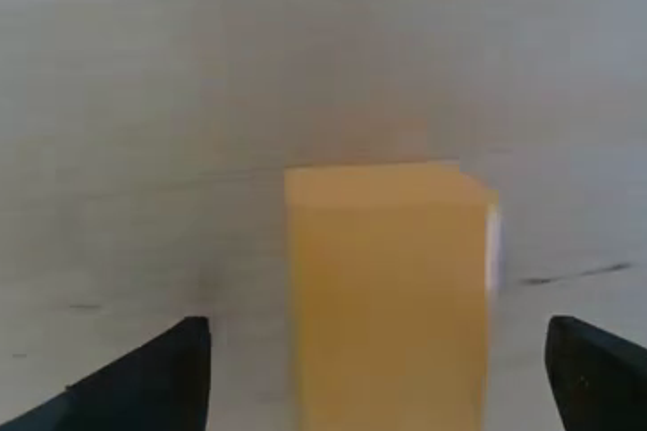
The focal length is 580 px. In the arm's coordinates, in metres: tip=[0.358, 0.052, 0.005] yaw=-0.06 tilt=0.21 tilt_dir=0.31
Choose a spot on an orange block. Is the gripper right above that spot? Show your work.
Orange block: pixel (388, 347)
Going straight down, the gripper lands at: (370, 346)
Offset right in the picture ≈ -0.003 m
Offset up in the picture ≈ 0.009 m
Picture right, in the arm's axes = (cos(yaw), sin(yaw)) = (cos(-0.06), sin(-0.06)) = (0.998, -0.060)
Picture up, in the arm's axes = (-sin(yaw), cos(yaw)) = (0.060, 0.998)
Move = offset right * picture right + offset up * picture up = -0.003 * (0.998, -0.060) + 0.009 * (0.060, 0.998) = (-0.002, 0.009) m
Target = tip + move = (0.358, 0.052) + (-0.002, 0.009) = (0.356, 0.061) m
Length of the move = sqrt((-0.002)^2 + 0.009^2) = 0.009 m
Lined up (within 0.02 m)? 0.009 < 0.02, so yes
